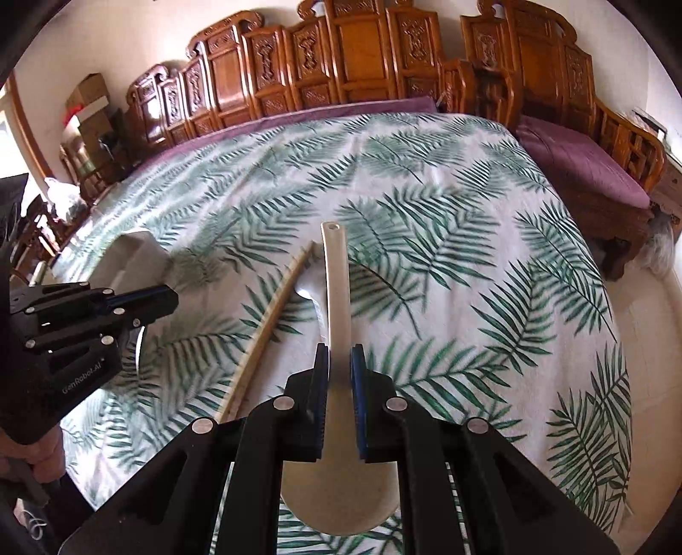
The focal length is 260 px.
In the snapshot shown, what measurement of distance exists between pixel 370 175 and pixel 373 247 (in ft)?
0.454

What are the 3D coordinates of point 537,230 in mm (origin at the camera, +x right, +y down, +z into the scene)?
(223, -65, 229)

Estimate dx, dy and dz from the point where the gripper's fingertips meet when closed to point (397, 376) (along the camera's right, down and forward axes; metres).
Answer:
(0.040, 0.025, 0.045)

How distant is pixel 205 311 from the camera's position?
0.789 ft

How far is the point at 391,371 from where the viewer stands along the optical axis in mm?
178

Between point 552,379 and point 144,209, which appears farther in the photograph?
point 144,209

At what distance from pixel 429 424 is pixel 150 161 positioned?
1922 mm

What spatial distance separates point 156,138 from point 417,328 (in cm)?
199.7

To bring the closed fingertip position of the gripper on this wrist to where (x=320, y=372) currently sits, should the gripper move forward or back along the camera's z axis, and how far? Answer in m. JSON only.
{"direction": "back", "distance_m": 0.030}

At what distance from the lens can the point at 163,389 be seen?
193 mm

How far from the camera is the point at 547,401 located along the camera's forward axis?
5.28 inches

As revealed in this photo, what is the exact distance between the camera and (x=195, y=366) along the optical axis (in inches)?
8.05

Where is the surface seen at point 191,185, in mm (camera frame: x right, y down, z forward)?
(-305, -211, 449)

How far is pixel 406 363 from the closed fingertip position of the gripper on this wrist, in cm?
7.0

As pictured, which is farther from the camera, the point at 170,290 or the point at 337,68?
the point at 337,68

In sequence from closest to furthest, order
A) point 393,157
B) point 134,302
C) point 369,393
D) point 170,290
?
point 369,393 < point 134,302 < point 170,290 < point 393,157

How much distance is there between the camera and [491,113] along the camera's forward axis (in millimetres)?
561

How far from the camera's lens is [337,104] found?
3.271 ft

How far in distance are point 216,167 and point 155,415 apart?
0.487 meters

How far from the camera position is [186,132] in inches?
47.44

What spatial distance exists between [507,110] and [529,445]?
730 mm

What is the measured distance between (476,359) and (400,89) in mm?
1169

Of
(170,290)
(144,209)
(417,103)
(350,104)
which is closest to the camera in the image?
(170,290)

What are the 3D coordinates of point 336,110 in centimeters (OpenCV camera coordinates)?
(-1.5, -73.7, 91.1)

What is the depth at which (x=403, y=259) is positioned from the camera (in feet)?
0.774

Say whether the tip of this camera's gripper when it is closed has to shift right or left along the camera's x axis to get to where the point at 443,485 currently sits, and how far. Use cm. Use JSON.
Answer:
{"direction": "right", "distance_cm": 2.4}

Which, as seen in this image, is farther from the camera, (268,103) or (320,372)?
(268,103)
